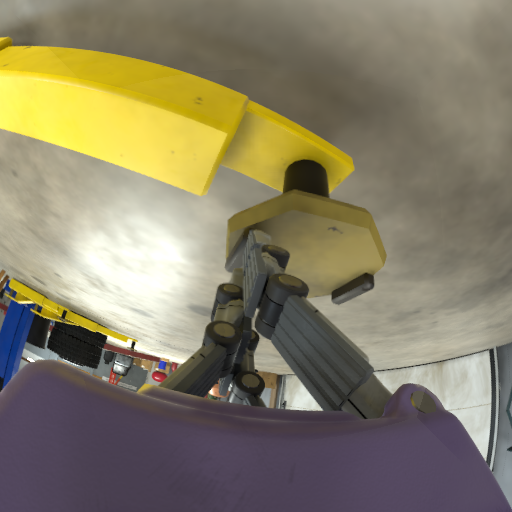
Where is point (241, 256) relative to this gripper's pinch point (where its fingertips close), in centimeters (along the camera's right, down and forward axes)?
(-0.1, -2.3, 1.9)

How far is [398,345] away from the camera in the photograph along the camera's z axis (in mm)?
1169

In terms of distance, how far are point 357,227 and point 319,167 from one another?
0.112 m

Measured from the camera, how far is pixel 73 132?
0.525 ft

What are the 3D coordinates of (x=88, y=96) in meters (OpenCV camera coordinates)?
(-0.138, -0.131, 0.130)

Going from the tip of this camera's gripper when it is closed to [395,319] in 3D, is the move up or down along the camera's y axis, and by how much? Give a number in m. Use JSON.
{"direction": "down", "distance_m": 0.224}

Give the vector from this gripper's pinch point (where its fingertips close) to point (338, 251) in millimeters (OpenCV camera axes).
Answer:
(68, -26, 18)

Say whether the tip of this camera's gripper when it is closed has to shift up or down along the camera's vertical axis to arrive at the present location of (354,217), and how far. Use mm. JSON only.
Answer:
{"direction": "up", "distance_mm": 47}

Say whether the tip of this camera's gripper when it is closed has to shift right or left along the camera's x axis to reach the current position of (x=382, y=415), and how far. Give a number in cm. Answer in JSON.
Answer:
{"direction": "right", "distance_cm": 3.7}

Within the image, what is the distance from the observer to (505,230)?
0.306 metres

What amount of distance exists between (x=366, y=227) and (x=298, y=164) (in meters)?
0.119

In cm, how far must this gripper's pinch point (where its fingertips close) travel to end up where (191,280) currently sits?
62.2

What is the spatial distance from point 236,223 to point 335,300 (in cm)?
11.7

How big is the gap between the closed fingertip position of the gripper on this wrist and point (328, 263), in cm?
7.5

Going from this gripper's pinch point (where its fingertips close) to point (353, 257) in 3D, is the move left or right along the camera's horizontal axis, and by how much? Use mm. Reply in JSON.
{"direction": "right", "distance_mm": 81}

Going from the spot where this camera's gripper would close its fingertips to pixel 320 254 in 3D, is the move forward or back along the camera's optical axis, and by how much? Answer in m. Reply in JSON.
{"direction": "forward", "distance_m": 0.025}

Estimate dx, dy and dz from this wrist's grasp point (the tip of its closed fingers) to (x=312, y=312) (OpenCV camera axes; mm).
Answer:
(25, -6, -77)

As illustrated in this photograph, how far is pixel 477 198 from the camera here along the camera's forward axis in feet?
0.908

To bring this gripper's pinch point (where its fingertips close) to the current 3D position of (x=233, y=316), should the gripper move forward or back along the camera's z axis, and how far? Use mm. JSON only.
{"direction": "back", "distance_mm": 42}

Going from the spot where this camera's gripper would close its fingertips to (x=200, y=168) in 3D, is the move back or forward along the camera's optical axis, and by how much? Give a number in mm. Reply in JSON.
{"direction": "forward", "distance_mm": 49}
